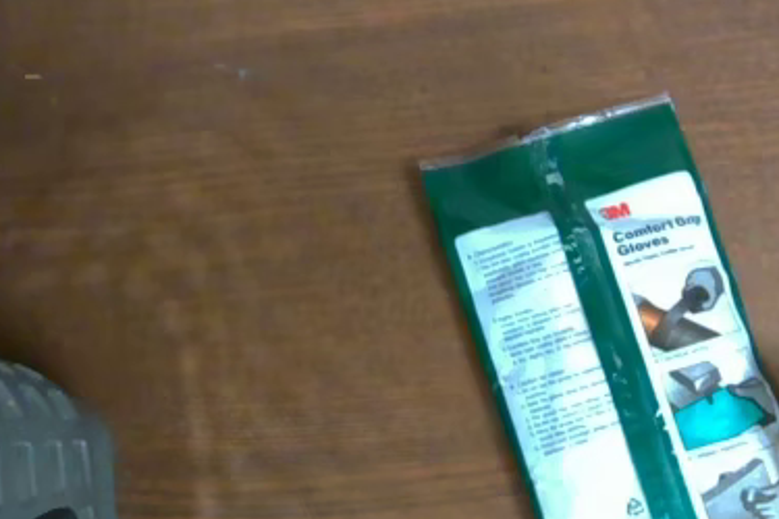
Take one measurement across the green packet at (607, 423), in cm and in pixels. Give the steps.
Actual size: about 12.7 cm
Edges: (516, 453), (761, 374)
Apparent size = sqrt((761 - 516)^2 + (453 - 374)^2) = 257 px
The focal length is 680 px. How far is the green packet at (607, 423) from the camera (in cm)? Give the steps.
Distance from the camera = focal length * actual size / apparent size = 680 * 12.7 / 257 = 33.6 cm
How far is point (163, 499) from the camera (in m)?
0.35
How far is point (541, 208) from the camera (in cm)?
34.7
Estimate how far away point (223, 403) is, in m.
0.36
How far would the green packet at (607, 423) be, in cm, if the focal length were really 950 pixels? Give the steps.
Distance from the camera = focal length * actual size / apparent size = 950 * 12.7 / 257 = 46.9 cm
